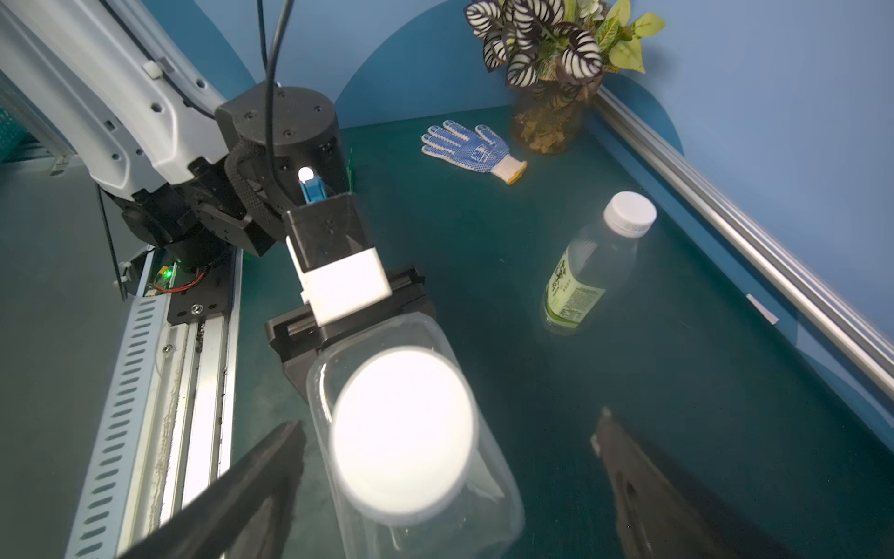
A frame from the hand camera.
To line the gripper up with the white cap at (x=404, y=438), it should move 16 millimeters to the left and 16 millimeters up.
